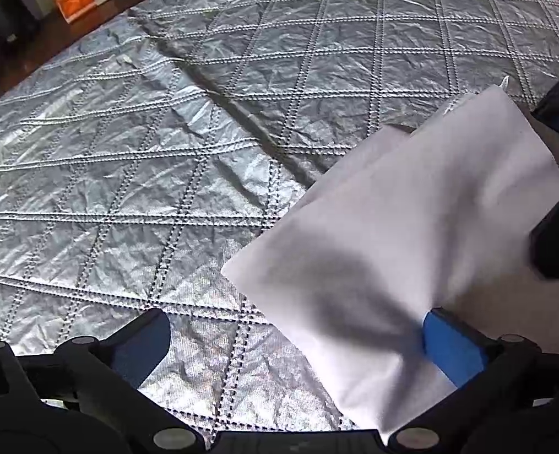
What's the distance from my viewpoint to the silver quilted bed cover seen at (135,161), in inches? about 10.4 inches
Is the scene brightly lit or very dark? Brightly lit
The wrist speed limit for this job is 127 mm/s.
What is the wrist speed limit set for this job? 127 mm/s
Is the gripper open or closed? The gripper is open.
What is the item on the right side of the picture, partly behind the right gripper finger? A piece of pale grey fabric
